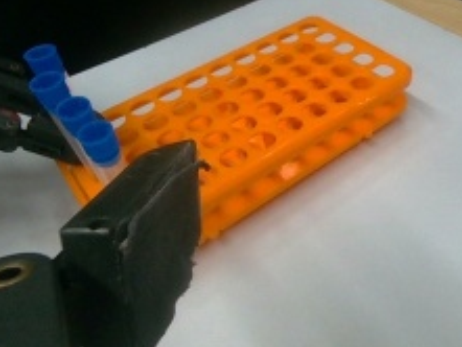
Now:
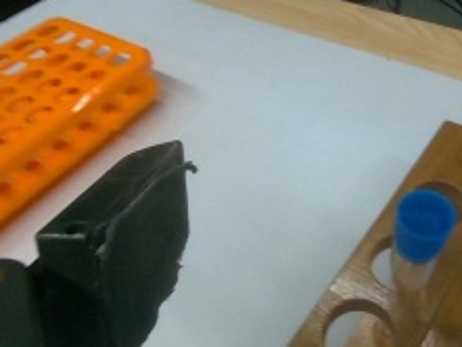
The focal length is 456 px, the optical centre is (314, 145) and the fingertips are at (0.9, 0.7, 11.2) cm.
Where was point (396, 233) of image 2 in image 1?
out of view
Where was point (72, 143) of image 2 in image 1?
[329, 142]
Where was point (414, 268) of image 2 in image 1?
out of view
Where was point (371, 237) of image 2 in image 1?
out of view
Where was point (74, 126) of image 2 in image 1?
[339, 128]
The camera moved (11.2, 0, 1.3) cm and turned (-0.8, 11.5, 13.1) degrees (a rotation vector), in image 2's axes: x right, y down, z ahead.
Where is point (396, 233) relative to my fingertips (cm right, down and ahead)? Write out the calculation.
Same point in image 1: out of view, so can't triangulate
Depth ≈ 12.8 cm
Right of the camera = (x − centre x) × depth ÷ focal length = (396 − 314) × 12.8 ÷ 456 = 2.3 cm
Down from the camera = (y − centre y) × depth ÷ focal length = (233 − 145) × 12.8 ÷ 456 = 2.5 cm
Offset = (right, down, depth) − fingertips = (2.3, 2.5, 12.8) − (0.9, 0.7, 11.2) = (1.4, 1.8, 1.6) cm
Between the fingers? no
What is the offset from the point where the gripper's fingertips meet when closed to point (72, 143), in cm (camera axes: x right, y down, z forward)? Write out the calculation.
Same point in image 1: (329, 142)
Lens distortion: small
Corrected for the turn = (329, 142) rotated by (0.8, -11.5, -13.1) degrees = (236, 143)
Shift in x = 236 − 72 = 164 px
Pixels from centre = 236 − 314 = -78 px
Depth = (focal length × move right − pixels from centre × move ahead) ÷ shift = (456 × 11.2 − (-78) × 1.3) ÷ 164 = (5107.2 − (-101.4)) ÷ 164 = 5208.6 ÷ 164 = 31.8 cm
Right of the camera = (x − centre x) × depth ÷ focal length = (72 − 314) × 31.8 ÷ 456 = -16.9 cm
Down from the camera = (y − centre y) × depth ÷ focal length = (143 − 145) × 31.8 ÷ 456 = -0.1 cm
Offset = (right, down, depth) − fingertips = (-16.9, -0.1, 31.8) − (0.9, 0.7, 11.2) = (-17.8, -0.8, 20.6) cm
Between the fingers? no
